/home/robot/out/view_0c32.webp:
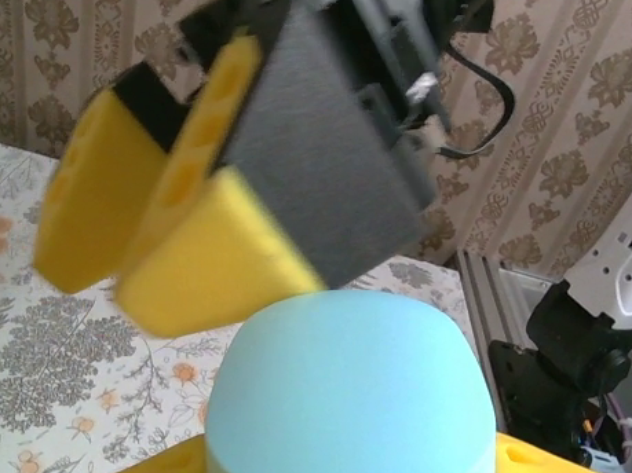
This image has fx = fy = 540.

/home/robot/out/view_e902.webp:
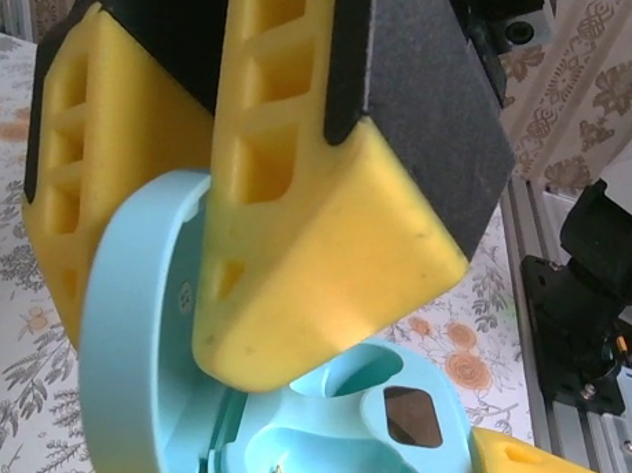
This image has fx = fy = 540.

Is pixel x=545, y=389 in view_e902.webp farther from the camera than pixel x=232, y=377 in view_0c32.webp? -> yes
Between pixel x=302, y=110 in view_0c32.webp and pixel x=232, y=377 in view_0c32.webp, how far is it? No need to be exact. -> around 2 inches
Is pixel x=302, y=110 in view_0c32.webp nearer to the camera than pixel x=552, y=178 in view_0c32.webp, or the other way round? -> pixel x=302, y=110 in view_0c32.webp
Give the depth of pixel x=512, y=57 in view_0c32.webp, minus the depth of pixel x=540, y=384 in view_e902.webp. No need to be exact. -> 9 inches
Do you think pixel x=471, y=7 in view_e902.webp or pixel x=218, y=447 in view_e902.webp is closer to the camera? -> pixel x=218, y=447 in view_e902.webp
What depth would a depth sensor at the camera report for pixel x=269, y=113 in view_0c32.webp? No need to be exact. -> around 4 inches
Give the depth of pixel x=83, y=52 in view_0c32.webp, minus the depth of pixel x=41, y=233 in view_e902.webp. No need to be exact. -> 25 inches
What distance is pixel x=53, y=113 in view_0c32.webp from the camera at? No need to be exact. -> around 30 inches
